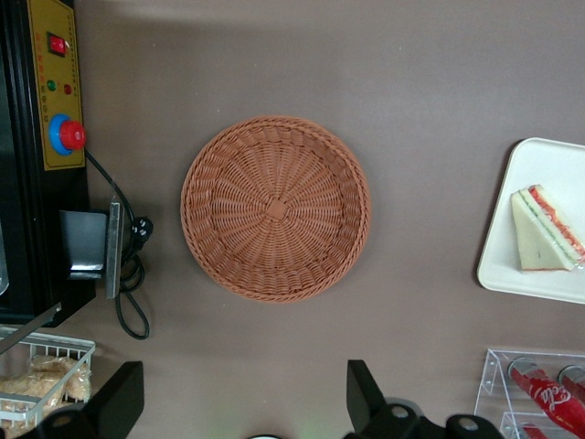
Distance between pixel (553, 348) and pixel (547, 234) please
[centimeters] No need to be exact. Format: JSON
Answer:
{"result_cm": 26}
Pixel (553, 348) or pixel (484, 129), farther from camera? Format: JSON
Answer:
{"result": "pixel (553, 348)"}
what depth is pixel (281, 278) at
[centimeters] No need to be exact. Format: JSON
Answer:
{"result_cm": 60}
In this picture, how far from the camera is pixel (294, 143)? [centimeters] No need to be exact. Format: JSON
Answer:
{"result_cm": 56}
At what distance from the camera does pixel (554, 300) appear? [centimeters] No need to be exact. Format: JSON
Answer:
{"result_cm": 64}
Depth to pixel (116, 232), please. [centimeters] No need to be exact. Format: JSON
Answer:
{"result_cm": 52}
